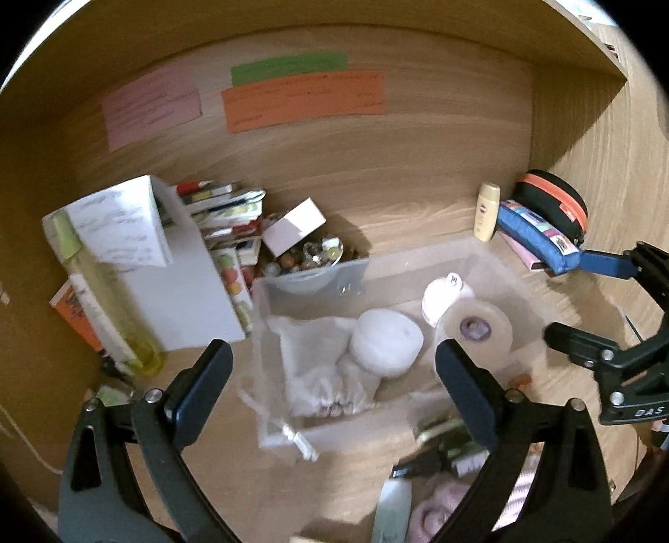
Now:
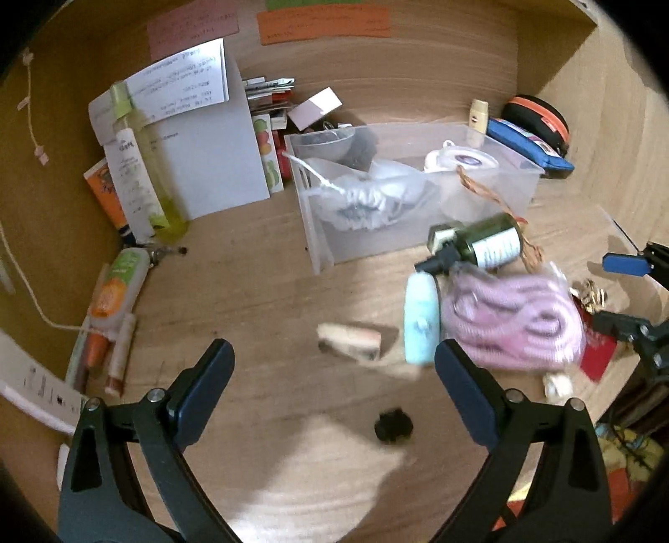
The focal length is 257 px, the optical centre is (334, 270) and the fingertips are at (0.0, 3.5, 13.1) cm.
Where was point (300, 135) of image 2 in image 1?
[270, 279]
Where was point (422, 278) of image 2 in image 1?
[397, 487]
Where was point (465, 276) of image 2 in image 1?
[440, 492]
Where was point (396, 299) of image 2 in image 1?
[370, 498]
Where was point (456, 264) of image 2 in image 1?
[435, 475]
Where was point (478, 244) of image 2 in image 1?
[460, 461]
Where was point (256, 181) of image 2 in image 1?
[227, 321]
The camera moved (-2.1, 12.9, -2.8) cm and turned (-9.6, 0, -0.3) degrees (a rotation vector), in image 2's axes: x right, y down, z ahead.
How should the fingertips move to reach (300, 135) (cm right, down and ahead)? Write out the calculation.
Match in image 1: (270, 279)
Lens distortion: too large to triangulate
Depth: about 27.6 cm
Right of the camera: about -4.1 cm
Down from the camera: about -16.2 cm
From the fingertips = (right, down, depth) - fingertips = (-4.1, -16.2, 27.6) - (0.0, 3.5, 13.1) = (-4.1, -19.7, 14.5) cm
Between the fingers? no
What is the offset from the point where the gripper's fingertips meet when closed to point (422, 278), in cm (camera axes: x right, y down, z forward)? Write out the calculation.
Match in image 1: (397, 487)
Lens distortion: too large to triangulate
Depth: about 18.7 cm
Right of the camera: about 6.7 cm
Down from the camera: about 0.6 cm
From the fingertips = (right, down, depth) - fingertips = (6.7, 0.6, 18.7) - (0.0, 3.5, 13.1) = (6.7, -2.9, 5.6) cm
Between the fingers? no
